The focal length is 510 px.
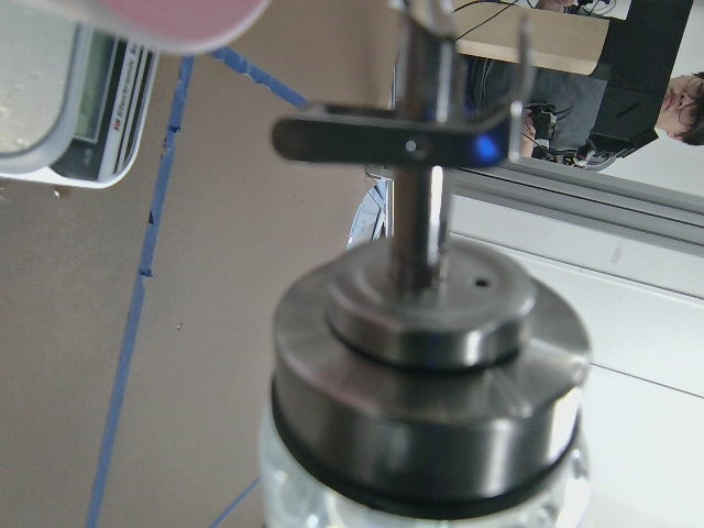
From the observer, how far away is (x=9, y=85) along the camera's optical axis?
0.138m

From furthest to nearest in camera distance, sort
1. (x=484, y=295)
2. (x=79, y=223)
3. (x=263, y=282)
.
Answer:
(x=263, y=282) → (x=79, y=223) → (x=484, y=295)

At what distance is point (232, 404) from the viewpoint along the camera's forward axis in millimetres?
448

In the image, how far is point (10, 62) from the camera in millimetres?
137

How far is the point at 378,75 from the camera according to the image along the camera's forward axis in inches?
23.38

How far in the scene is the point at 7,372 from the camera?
0.209 metres

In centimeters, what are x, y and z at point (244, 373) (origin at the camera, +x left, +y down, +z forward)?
(9.7, 10.0, 45.6)

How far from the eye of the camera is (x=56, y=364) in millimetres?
235

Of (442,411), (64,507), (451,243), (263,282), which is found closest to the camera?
(442,411)

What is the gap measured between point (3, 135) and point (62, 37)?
3.4cm

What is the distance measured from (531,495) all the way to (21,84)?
0.602 ft

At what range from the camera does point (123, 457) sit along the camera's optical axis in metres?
0.309

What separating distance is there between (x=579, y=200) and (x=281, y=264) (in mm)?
338

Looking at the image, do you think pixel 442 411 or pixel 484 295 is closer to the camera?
pixel 442 411

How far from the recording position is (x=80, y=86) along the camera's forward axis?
161 millimetres

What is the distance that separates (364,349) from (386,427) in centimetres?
2.4

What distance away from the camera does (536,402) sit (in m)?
0.133

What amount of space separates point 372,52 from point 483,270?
0.448 metres

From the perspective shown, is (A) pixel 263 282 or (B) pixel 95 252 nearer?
(B) pixel 95 252

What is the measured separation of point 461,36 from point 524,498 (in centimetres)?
121.8

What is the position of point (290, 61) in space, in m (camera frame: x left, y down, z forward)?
(0.046, -0.148, 0.375)

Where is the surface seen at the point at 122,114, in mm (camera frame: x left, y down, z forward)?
(91, -58, 202)

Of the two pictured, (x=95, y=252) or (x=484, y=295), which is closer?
(x=484, y=295)
